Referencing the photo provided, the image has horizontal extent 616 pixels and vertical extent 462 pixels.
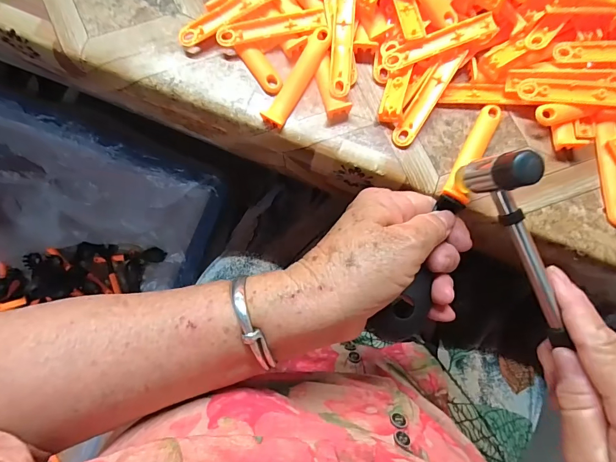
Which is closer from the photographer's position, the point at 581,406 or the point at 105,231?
the point at 581,406

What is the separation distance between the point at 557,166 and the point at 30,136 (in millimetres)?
670

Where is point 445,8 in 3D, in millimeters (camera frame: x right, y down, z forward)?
(90, -146, 251)

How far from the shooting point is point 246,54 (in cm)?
26.5

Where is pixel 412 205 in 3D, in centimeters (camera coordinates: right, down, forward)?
(6.4, -1.5, 23.7)

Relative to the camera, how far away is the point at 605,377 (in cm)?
18.9

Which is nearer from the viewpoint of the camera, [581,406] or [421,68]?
[581,406]

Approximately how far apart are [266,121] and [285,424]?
184mm

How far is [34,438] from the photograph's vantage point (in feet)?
0.62

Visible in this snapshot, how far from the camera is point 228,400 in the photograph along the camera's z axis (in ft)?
0.71

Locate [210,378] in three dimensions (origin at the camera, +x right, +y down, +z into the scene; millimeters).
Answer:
(-53, 80, 205)

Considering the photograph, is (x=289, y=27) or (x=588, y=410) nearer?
(x=588, y=410)

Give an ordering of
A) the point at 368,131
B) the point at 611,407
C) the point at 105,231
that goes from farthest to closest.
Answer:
the point at 105,231 > the point at 368,131 > the point at 611,407

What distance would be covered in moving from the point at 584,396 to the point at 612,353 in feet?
0.09

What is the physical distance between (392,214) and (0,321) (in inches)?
8.47

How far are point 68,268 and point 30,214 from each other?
149mm

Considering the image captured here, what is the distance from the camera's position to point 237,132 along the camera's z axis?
270 millimetres

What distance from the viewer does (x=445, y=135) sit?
0.858 ft

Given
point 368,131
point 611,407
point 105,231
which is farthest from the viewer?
point 105,231

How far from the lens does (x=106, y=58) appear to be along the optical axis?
26.1 cm

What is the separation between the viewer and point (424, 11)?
255mm

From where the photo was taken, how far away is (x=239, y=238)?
405mm

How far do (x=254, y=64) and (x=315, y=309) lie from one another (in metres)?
0.18
